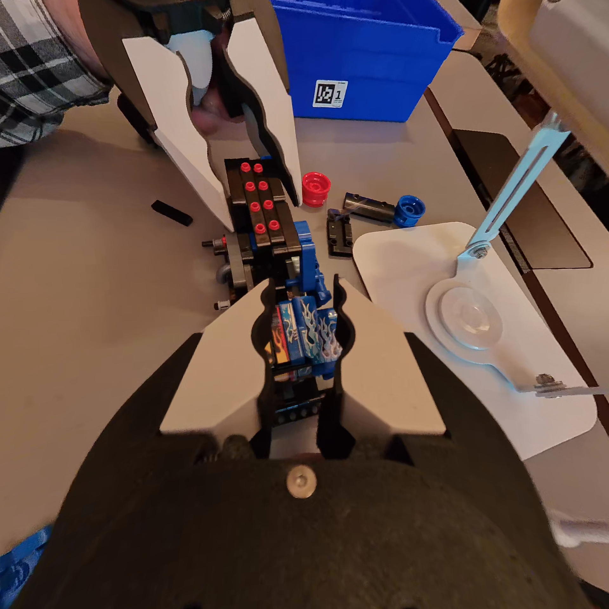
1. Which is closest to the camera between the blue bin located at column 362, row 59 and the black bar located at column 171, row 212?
The black bar, I think.
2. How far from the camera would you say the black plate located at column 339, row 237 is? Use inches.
It's about 10.3 inches away.
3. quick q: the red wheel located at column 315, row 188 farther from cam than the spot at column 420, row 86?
no
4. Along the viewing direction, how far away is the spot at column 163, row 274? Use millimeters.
About 219 millimeters from the camera.
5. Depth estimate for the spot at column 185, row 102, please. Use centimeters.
14.1 centimeters, roughly.
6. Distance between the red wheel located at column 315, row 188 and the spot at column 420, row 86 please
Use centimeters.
Roughly 22.2 centimeters.
